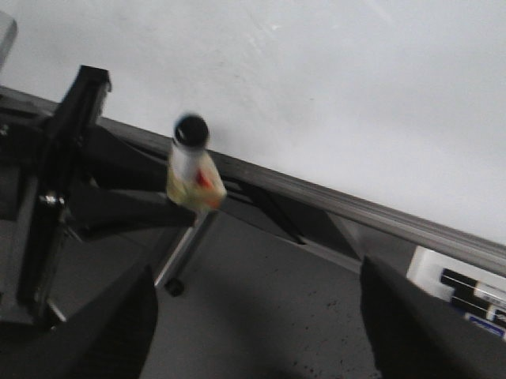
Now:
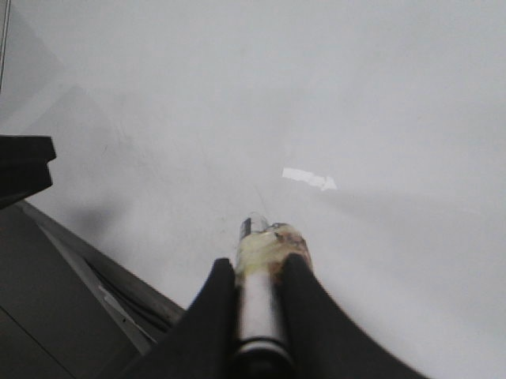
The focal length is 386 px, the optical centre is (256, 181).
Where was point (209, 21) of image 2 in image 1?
out of view
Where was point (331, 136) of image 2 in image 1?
out of view
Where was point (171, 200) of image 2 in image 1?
[164, 46]
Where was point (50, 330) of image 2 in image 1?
hidden
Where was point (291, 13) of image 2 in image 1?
out of view
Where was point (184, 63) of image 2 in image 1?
out of view
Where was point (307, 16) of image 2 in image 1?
out of view
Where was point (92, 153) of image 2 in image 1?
[74, 20]
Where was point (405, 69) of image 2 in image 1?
out of view
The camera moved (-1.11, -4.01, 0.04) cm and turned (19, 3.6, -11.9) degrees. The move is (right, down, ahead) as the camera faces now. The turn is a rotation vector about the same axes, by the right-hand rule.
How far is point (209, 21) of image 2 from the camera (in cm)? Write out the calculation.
Match in image 1: out of view, so can't triangulate
Depth by eye ≈ 36.7 cm
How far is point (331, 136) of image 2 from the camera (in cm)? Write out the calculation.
Match in image 1: out of view, so can't triangulate
Depth by eye ≈ 27.9 cm
